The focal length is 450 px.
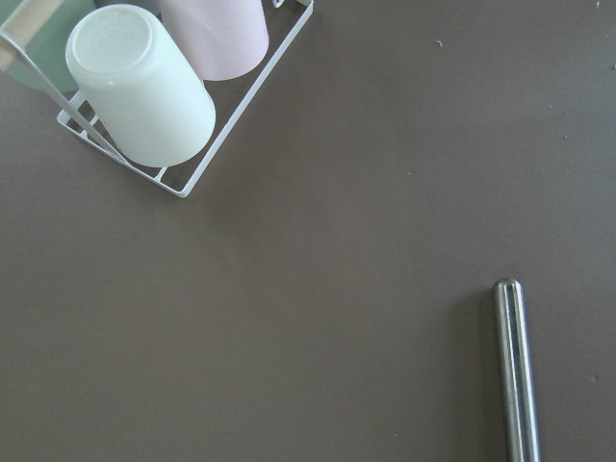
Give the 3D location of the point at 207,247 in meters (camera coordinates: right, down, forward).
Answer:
(-0.089, 0.012, 0.393)

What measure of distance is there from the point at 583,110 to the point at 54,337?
1.723ft

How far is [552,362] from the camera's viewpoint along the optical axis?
38.4cm

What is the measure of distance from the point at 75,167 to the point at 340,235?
0.246m

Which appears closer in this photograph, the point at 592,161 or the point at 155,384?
the point at 155,384

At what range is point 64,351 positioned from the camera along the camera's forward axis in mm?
371

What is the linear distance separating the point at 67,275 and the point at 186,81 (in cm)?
21.2

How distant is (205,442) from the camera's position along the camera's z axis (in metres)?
0.361

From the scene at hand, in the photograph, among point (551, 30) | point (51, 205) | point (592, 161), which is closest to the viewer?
point (51, 205)

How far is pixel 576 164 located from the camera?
16.59 inches

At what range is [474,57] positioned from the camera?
1.443 feet

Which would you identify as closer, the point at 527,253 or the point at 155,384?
the point at 155,384

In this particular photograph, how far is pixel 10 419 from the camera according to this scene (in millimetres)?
359

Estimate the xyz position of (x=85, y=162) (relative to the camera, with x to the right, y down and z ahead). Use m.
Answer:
(-0.202, -0.065, 0.404)

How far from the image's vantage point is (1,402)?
361 millimetres

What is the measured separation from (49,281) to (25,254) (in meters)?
0.033

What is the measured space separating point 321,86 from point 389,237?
0.158m

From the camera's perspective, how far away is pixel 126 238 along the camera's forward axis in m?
0.392

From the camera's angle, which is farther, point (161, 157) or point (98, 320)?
point (98, 320)

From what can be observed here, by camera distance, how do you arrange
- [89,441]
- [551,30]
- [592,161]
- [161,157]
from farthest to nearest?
[551,30], [592,161], [89,441], [161,157]

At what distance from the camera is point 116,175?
0.403 meters

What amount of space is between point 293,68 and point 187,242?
0.193 metres

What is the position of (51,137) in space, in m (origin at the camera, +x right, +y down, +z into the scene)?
(-0.235, -0.088, 0.408)
